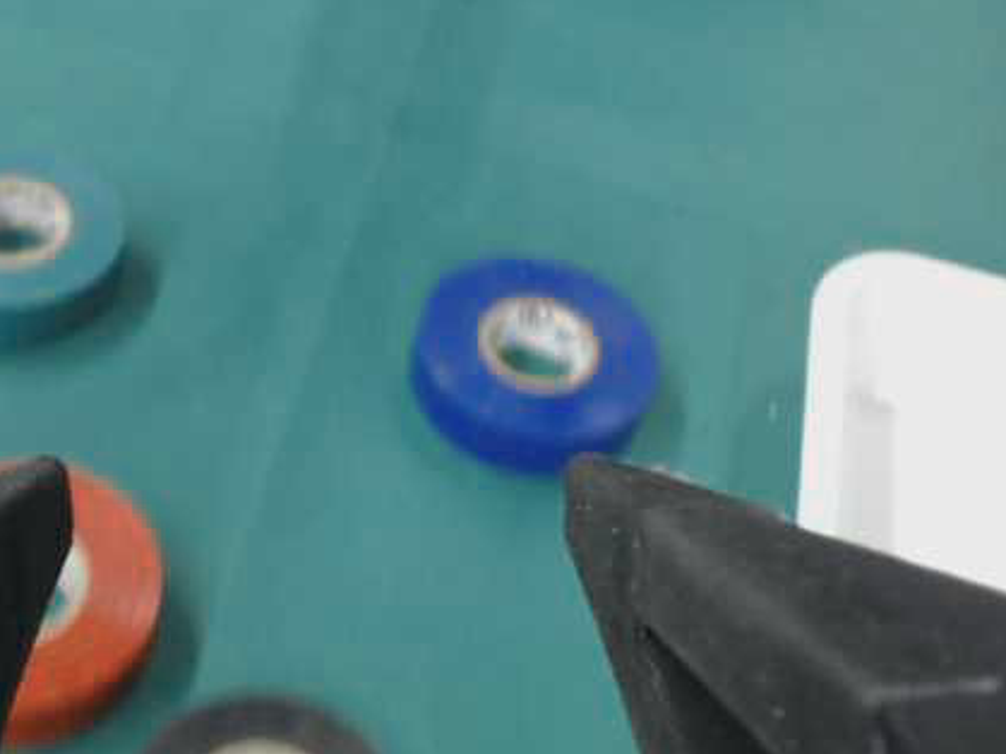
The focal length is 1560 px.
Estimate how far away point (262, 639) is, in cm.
40.6
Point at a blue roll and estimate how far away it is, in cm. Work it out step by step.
Location: (536, 370)
Endpoints: (414, 364), (656, 364)
Size in pixels = 656 − 414 = 242 px
Physical size ≈ 7.3 cm
Depth = focal length × physical size / size in pixels = 1560 × 7.3 / 242 = 47.1 cm
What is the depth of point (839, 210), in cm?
54.8
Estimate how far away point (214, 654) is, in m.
0.402
